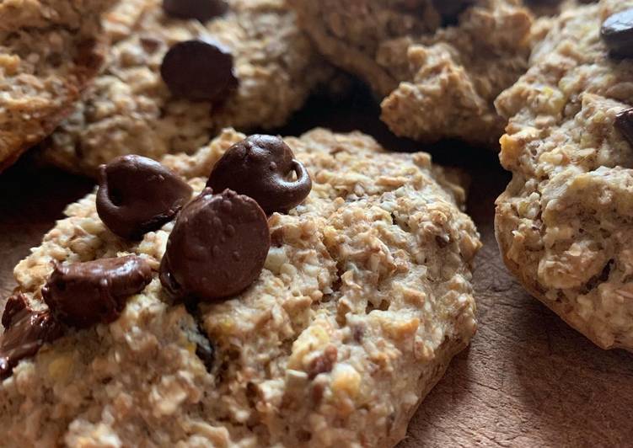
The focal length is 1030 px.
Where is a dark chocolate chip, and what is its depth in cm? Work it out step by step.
Location: (216, 247)
Opposite edges: (174, 295), (254, 201)
Size in the image = sqrt((254 - 174)^2 + (295 - 201)^2) = 123 px
Physical size ≈ 1.1 cm
Distance from the camera = focal length * physical size / size in the image = 1030 * 1.1 / 123 = 9.2 cm
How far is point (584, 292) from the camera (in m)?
0.096
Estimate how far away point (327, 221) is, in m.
0.099
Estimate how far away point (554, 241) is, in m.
0.096
